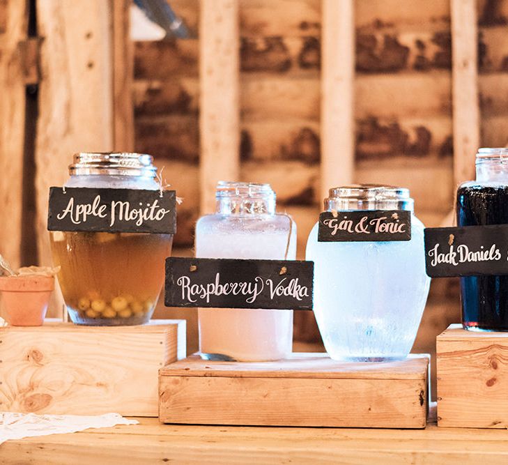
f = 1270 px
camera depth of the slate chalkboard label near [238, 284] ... 195.6 centimetres
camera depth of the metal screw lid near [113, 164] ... 207.3 centimetres
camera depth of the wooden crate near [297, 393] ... 190.2 centimetres
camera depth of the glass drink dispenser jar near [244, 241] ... 199.0 centimetres
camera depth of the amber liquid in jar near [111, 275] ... 203.6 centimetres
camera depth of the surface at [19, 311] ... 205.6 centimetres
